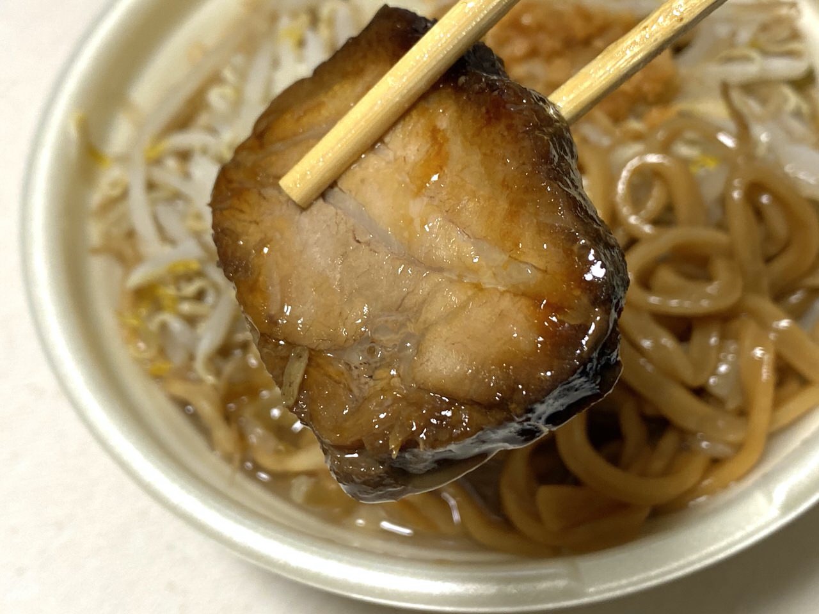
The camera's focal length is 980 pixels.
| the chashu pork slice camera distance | 0.154 metres |
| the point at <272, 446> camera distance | 0.220 metres |
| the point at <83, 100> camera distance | 0.221 metres |
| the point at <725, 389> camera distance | 0.212 metres |
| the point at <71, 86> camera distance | 0.219 metres |
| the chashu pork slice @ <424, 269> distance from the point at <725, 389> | 0.091 metres |
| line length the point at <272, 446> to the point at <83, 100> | 0.089 metres |
